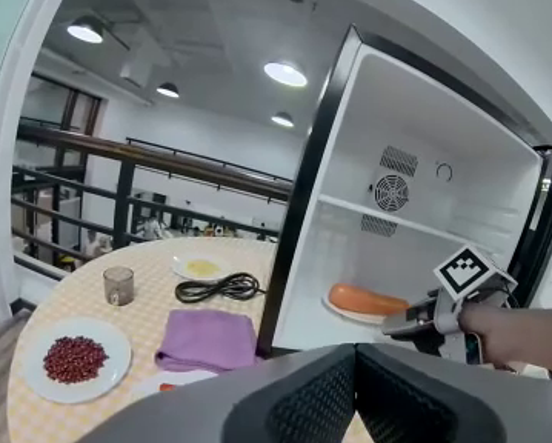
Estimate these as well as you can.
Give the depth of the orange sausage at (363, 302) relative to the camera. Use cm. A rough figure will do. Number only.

38

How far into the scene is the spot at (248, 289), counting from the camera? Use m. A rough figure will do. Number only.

0.49

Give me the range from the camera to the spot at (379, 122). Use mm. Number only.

389

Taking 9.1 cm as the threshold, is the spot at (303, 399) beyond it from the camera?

no

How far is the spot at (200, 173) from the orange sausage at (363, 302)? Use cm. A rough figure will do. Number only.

88

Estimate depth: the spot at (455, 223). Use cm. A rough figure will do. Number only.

41

